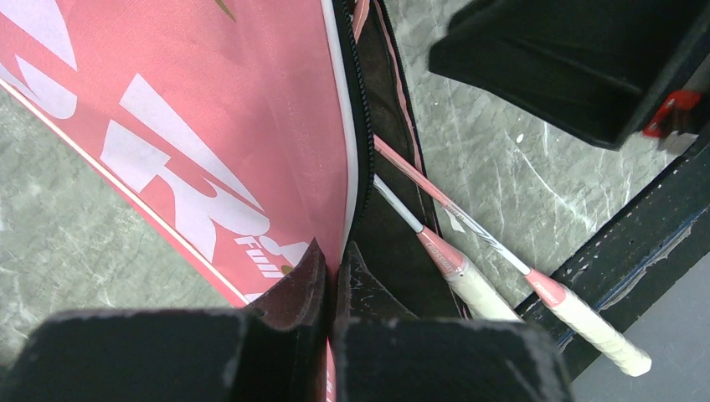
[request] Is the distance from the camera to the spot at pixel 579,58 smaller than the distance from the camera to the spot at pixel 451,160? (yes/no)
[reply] Yes
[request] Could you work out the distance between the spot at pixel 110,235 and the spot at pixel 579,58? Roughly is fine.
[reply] Taking depth into account, the spot at pixel 110,235 and the spot at pixel 579,58 are 11 inches apart.
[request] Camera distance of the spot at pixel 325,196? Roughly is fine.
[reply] The spot at pixel 325,196 sits 4 inches from the camera.
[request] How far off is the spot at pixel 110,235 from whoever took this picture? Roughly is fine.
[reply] The spot at pixel 110,235 is at a depth of 9 inches.
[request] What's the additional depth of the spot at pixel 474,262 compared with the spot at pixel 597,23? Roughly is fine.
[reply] Relative to the spot at pixel 597,23, the spot at pixel 474,262 is further back by 8 inches.
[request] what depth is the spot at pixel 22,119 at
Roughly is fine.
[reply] The camera is separated from the spot at pixel 22,119 by 8 inches.
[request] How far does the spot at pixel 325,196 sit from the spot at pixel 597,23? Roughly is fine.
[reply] Measured in 3D, the distance from the spot at pixel 597,23 to the spot at pixel 325,196 is 4 inches.
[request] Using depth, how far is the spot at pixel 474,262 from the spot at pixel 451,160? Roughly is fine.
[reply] In the real scene, the spot at pixel 474,262 and the spot at pixel 451,160 are separated by 4 inches, point to point.
